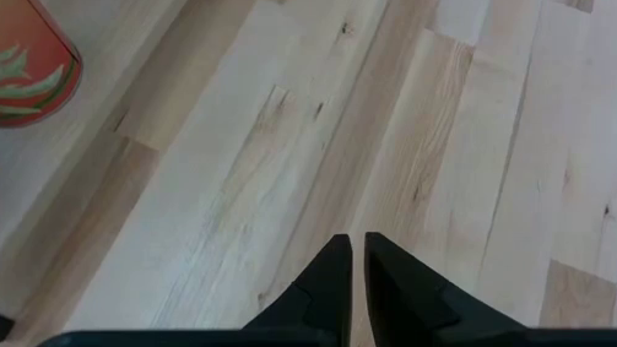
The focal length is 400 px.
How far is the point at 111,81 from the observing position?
0.23m

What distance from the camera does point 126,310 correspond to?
0.756 feet

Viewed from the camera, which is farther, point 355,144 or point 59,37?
point 355,144

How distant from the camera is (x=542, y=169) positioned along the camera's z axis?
0.28 meters

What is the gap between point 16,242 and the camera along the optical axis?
0.20 metres

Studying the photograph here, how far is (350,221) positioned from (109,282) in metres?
0.15

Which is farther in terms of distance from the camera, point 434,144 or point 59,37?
point 434,144

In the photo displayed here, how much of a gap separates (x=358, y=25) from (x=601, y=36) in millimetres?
208

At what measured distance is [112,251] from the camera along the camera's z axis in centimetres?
24.2

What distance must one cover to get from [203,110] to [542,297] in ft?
0.84

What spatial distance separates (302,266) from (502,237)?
0.13 m

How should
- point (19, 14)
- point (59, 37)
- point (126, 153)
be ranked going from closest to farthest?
point (19, 14) → point (59, 37) → point (126, 153)

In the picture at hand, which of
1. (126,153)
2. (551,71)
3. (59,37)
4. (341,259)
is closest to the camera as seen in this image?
(341,259)

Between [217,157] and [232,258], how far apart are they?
0.07 metres

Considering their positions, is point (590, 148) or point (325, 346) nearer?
point (325, 346)

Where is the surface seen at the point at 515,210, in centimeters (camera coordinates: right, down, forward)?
(14.2, 2.5, 26.6)

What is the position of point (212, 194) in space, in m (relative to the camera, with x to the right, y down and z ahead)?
(-0.062, 0.014, 0.259)

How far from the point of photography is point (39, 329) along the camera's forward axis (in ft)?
0.74

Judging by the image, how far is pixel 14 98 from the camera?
202mm

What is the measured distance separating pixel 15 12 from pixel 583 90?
36.9 cm

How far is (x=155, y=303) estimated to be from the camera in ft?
0.76

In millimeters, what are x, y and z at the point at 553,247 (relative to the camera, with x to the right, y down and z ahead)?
(164, 49, 258)

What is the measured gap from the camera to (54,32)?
8.18 inches
